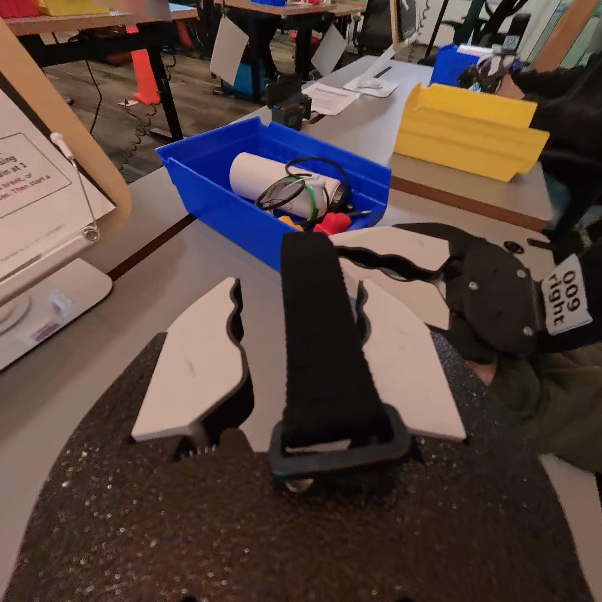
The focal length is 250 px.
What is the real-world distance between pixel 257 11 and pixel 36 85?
3.190m

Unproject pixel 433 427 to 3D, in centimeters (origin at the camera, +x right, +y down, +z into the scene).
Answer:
(3.2, 3.0, 6.1)

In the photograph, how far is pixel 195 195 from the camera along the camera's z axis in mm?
380

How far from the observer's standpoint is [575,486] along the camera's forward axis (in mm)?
236

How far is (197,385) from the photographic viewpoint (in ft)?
0.232

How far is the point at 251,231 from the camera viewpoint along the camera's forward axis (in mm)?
341

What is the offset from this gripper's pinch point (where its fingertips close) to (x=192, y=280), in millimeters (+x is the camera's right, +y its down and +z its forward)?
(-152, -18, 214)

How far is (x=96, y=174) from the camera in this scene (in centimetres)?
26.2

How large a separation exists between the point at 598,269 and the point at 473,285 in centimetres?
5.2

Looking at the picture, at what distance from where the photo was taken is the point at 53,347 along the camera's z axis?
11.16 inches

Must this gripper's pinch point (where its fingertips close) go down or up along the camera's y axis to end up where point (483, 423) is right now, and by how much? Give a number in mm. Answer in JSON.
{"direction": "down", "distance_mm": 40}

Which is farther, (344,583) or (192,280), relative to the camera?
(192,280)

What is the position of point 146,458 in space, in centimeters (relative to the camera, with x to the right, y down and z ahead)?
(-3.4, 3.4, 5.5)

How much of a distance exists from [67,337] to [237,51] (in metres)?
3.401

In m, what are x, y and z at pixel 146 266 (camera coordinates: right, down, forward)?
(-0.223, -0.050, 0.365)

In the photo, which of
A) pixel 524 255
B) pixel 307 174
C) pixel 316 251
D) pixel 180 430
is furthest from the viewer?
pixel 524 255

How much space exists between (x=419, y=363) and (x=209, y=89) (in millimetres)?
4120

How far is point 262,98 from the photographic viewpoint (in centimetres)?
292.6

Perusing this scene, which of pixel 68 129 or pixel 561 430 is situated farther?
pixel 68 129

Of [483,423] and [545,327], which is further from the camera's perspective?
[545,327]

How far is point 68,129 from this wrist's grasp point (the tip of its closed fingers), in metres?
0.291

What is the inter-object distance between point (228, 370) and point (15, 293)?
25.6 cm

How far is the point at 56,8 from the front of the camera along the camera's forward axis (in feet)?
3.467

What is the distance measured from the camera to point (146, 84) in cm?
253.6

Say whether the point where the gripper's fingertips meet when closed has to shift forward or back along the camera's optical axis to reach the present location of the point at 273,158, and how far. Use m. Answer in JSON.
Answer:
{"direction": "forward", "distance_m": 0.350}

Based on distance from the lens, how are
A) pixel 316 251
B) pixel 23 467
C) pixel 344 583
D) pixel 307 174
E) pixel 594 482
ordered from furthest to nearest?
pixel 307 174 > pixel 594 482 > pixel 23 467 > pixel 316 251 > pixel 344 583

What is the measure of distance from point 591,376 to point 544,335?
108 mm
